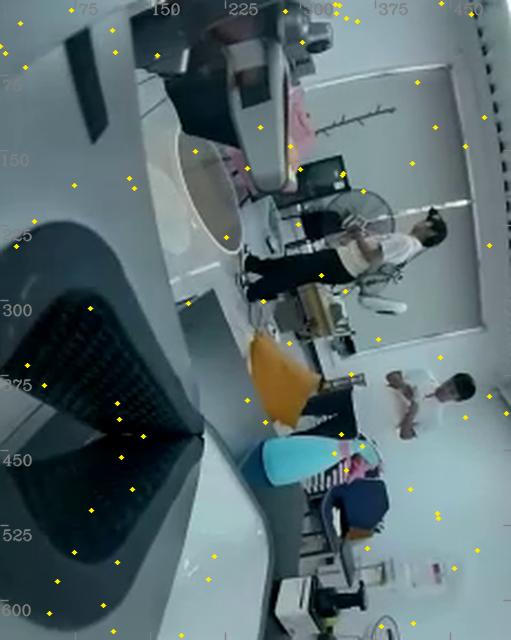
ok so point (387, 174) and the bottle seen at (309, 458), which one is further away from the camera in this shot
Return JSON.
{"answer": "point (387, 174)"}
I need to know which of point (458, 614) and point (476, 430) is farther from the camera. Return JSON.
{"answer": "point (476, 430)"}
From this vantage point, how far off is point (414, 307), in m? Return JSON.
{"answer_m": 4.30}
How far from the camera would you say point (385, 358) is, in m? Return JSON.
{"answer_m": 4.53}
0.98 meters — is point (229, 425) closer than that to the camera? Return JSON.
{"answer": true}
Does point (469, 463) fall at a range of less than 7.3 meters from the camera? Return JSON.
{"answer": true}
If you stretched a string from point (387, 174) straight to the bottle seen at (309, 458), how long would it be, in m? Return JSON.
{"answer_m": 4.38}
